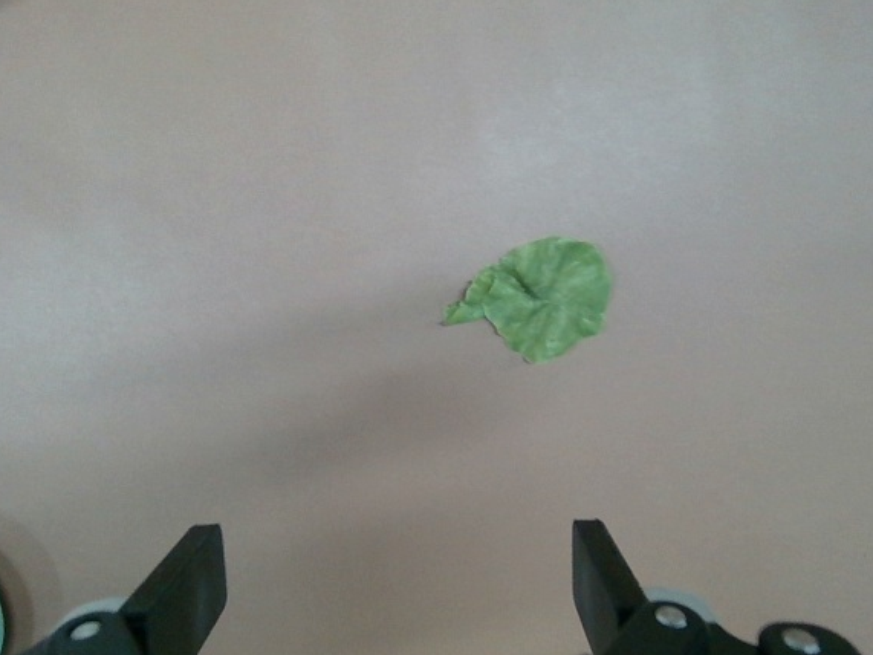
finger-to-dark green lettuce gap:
37.5 cm.
